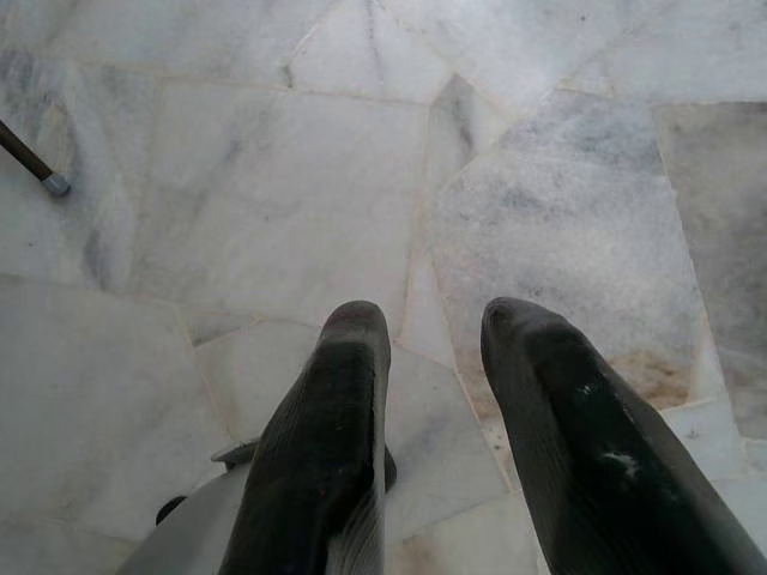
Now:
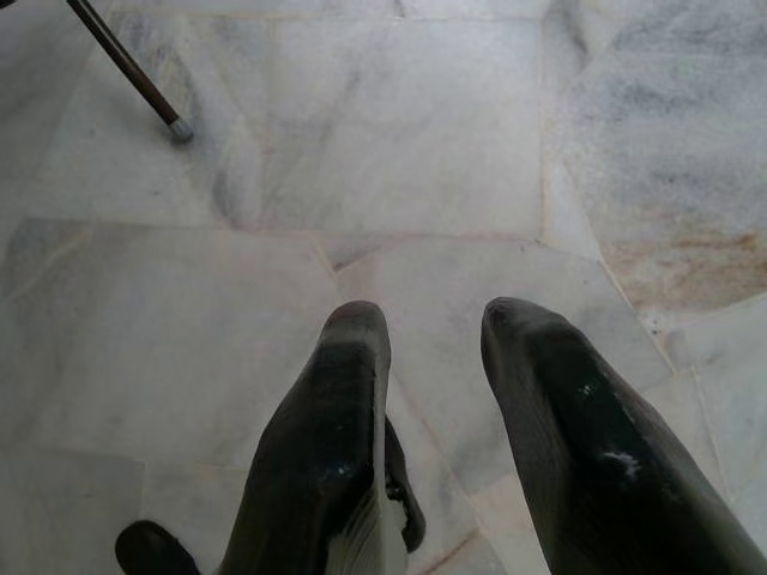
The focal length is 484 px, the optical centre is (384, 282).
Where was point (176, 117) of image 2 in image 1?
[50, 174]
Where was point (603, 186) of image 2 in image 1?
[467, 291]
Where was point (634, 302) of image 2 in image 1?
[481, 414]
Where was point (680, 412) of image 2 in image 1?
[508, 528]
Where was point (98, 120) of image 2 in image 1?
out of view
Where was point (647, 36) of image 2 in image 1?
[537, 136]
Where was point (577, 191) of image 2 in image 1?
[440, 293]
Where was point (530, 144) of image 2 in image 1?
[400, 238]
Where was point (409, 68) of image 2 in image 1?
[290, 144]
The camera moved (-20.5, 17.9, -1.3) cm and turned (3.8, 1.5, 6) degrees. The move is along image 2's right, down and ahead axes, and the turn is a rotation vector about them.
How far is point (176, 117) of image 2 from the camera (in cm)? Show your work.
In image 1: (50, 174)
Lens distortion: small
Corrected for the turn = (50, 174) rotated by (-3.8, -1.5, -6) degrees = (27, 242)
Parallax in x = 27 − 176 = -149 px
Pixels from centre = 27 − 384 = -357 px
Depth = (focal length × move right − pixels from centre × move ahead) ÷ parallax = (484 × (-20.5) − (-357) × (-1.3)) ÷ (-149) = (-9922 − 464.1) ÷ (-149) = -10386.1 ÷ (-149) = 69.7 cm
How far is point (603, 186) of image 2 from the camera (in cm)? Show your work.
In image 1: (467, 291)
Lens distortion: small
Corrected for the turn = (467, 291) rotated by (-3.8, -1.5, -6) degrees = (456, 315)
Parallax in x = 456 − 603 = -147 px
Pixels from centre = 456 − 384 = 72 px
Depth = (focal length × move right − pixels from centre × move ahead) ÷ parallax = (484 × (-20.5) − 72 × (-1.3)) ÷ (-147) = (-9922 − (-93.6)) ÷ (-147) = -9828.4 ÷ (-147) = 66.9 cm
